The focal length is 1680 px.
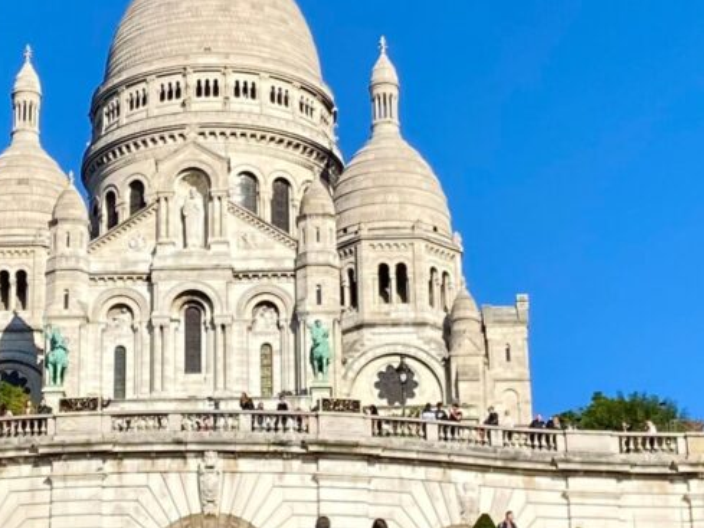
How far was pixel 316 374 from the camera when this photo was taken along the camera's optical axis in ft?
213

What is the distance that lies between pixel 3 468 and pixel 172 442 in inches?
141

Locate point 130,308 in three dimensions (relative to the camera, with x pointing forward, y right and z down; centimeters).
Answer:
(7323, -969, 196)

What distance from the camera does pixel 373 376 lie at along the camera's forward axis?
7927cm

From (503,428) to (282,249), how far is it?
38.4 m

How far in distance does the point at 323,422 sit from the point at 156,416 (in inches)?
135

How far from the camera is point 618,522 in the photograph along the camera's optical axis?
35.3m

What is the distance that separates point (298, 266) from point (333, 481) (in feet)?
128

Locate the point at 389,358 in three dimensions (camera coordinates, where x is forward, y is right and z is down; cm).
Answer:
(7962, 175, 447)

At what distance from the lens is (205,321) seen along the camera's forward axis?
72774mm

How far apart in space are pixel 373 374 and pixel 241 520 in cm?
4641

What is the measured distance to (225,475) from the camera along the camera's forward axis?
33152mm

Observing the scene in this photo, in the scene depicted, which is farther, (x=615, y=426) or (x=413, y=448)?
(x=615, y=426)

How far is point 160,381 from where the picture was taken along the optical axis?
71.3 meters

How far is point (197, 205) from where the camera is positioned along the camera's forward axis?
7573 cm

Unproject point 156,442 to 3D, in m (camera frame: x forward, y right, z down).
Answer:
(33.14, -3.87, 3.53)

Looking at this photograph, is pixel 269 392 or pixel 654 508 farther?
pixel 269 392

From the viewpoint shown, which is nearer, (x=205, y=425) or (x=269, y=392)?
(x=205, y=425)

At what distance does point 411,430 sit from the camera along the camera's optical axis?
35.3 metres

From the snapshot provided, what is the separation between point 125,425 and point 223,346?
37671 mm

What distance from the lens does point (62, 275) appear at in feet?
236
